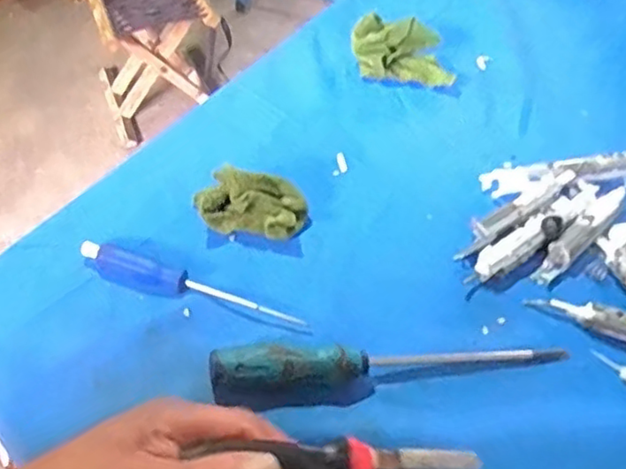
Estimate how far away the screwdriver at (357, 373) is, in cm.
44.4
